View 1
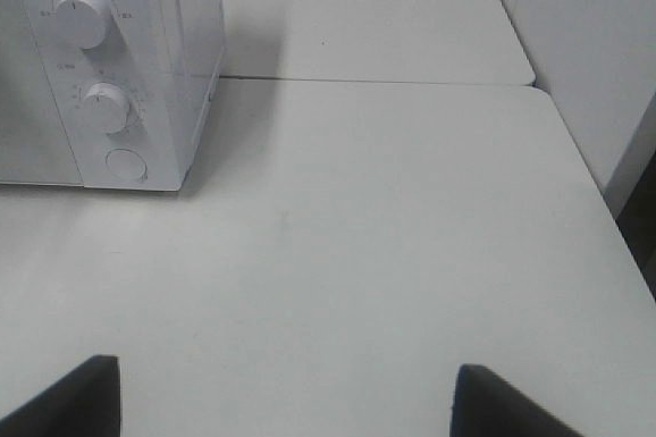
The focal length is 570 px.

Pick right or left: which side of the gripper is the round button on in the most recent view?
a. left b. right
a
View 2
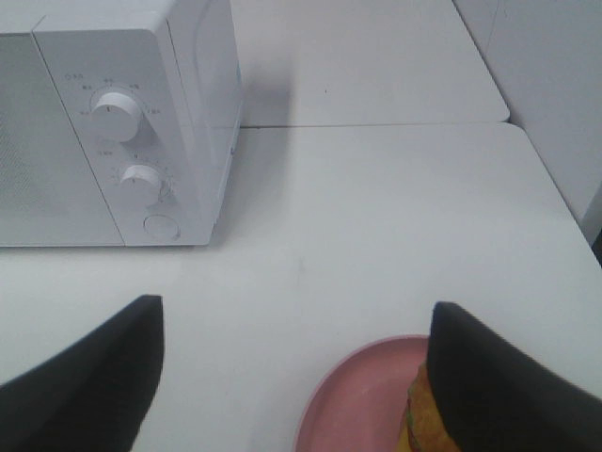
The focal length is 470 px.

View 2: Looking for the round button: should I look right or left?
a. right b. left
b
